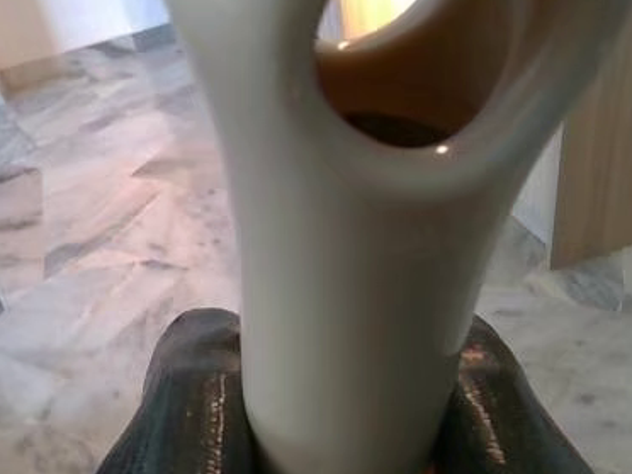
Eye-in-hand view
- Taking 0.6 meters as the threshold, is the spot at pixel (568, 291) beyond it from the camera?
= Yes
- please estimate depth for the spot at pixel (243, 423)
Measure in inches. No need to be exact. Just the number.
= 3
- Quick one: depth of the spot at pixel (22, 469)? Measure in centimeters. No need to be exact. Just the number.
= 108
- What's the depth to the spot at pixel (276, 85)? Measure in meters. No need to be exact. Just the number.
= 0.07
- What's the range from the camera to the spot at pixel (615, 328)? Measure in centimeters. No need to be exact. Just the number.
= 116
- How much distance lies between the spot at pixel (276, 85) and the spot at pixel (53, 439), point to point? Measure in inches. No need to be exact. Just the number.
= 48
